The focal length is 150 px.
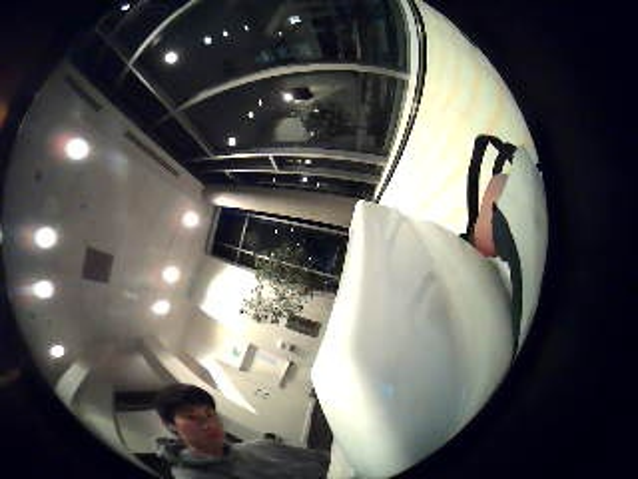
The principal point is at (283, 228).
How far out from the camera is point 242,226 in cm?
405.0

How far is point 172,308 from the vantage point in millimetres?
3102

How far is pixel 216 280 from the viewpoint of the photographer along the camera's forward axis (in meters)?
3.54

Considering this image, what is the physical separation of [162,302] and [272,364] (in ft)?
9.49

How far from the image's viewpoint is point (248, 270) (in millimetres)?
3439

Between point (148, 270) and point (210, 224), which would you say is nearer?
point (148, 270)

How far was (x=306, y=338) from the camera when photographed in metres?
2.56

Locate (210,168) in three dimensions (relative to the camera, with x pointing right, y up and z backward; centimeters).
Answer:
(-153.6, 127.4, -294.4)

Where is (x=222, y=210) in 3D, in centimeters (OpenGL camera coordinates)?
(-173.2, 52.4, -421.0)

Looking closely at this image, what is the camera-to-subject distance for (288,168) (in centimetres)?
254.9

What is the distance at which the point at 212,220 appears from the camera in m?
4.08

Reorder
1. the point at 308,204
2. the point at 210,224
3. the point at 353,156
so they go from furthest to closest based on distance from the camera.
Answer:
the point at 210,224 > the point at 308,204 > the point at 353,156

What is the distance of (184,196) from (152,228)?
3.229 ft

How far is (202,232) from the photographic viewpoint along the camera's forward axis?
378.4cm

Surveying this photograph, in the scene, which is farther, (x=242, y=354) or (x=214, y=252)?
(x=214, y=252)

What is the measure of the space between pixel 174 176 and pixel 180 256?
1843 mm

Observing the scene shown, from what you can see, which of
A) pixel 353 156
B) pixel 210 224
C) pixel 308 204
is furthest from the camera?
pixel 210 224

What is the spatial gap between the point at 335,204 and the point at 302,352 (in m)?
2.89

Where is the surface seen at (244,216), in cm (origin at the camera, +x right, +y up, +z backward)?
(-106.4, 33.9, -414.8)

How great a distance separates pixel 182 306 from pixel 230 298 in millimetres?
1583

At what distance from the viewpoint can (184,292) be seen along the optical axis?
11.367 ft

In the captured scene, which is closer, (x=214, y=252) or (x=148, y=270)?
(x=148, y=270)

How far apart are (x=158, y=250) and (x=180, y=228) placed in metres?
0.70
